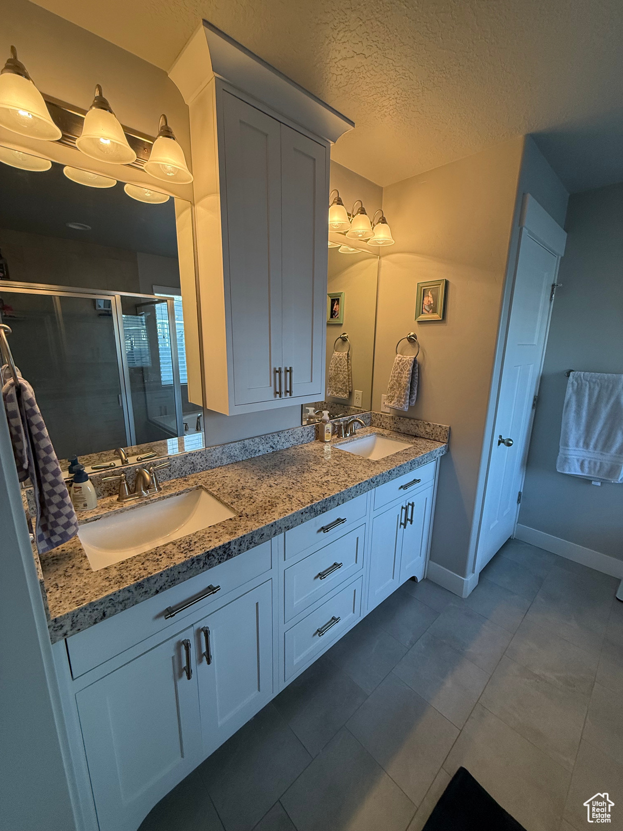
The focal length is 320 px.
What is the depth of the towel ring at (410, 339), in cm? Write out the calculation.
Opposite edges: (414, 332), (415, 356)
Real size ≈ 14.9 cm
Apparent size = √((415 − 414)² + (356 − 332)²) = 24 px
Depth = focal length × real size / apparent size = 320 × 14.9 / 24 = 198.7 cm
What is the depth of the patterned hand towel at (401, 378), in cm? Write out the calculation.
Opposite edges: (407, 355), (399, 409)
Real size ≈ 34.1 cm
Apparent size = √((407 − 399)² + (409 − 355)²) = 55 px
Depth = focal length × real size / apparent size = 320 × 34.1 / 55 = 198.4 cm
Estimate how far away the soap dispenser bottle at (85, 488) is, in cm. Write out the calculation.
Opposite edges: (78, 465), (91, 509)
Real size ≈ 15.6 cm
Apparent size = √((91 − 78)² + (509 − 465)²) = 46 px
Depth = focal length × real size / apparent size = 320 × 15.6 / 46 = 108.5 cm
